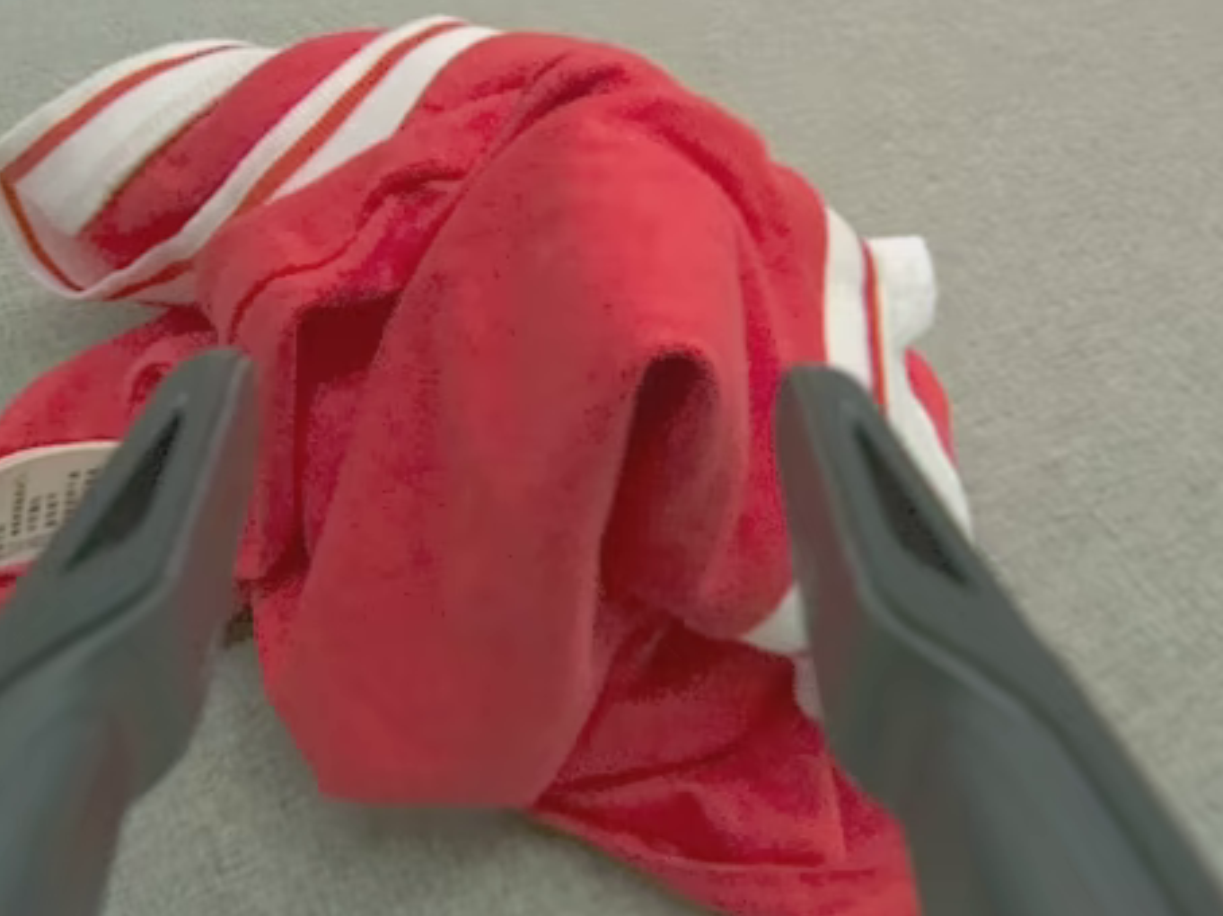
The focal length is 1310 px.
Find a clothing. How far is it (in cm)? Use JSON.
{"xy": [515, 262], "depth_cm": 15.9}
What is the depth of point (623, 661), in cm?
20.3
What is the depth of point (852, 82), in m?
0.42
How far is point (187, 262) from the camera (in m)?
0.21
